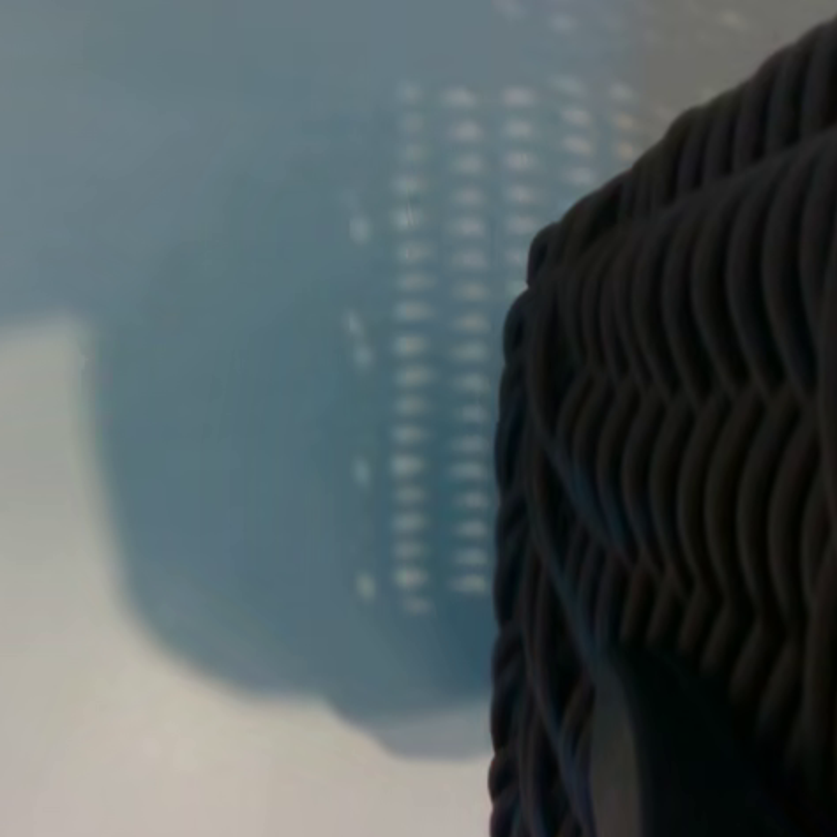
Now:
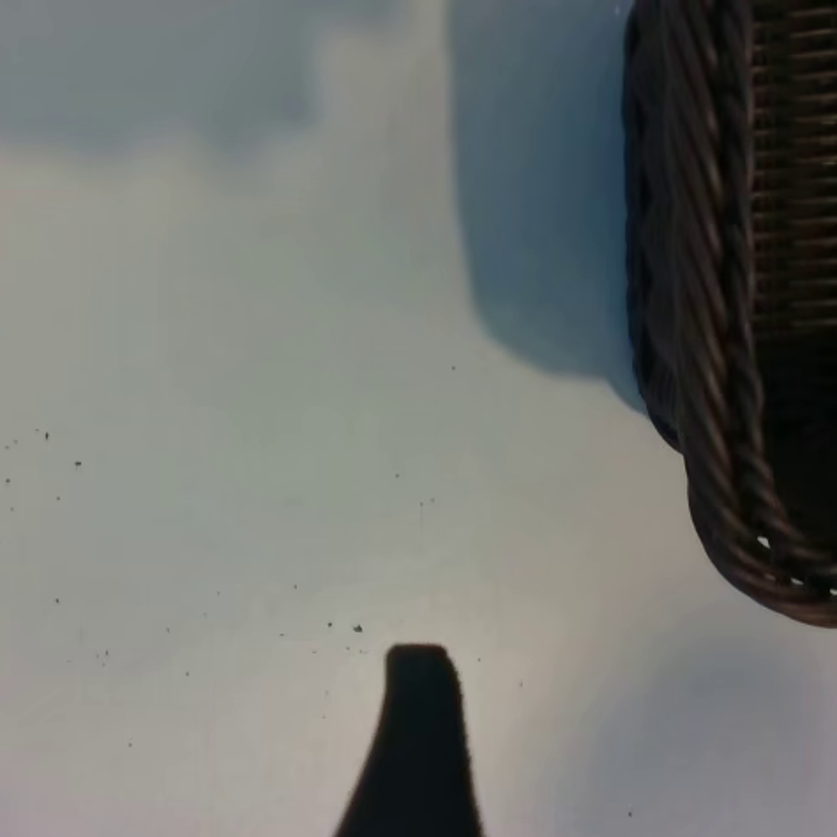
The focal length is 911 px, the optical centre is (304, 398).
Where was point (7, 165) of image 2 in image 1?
out of view
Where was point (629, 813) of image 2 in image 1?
out of view
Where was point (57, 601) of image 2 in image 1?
out of view
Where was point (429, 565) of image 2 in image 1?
out of view
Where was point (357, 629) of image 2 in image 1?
out of view
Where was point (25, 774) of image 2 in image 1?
out of view
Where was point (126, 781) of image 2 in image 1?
out of view
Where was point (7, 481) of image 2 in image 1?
out of view
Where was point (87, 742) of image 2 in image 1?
out of view
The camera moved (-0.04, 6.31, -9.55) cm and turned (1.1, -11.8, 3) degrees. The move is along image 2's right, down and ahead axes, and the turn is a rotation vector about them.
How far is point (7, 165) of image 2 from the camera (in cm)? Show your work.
Match in image 1: out of view, so can't triangulate
Estimated depth ≈ 30.1 cm
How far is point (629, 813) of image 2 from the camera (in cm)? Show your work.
Match in image 1: out of view, so can't triangulate
Estimated depth ≈ 33.3 cm
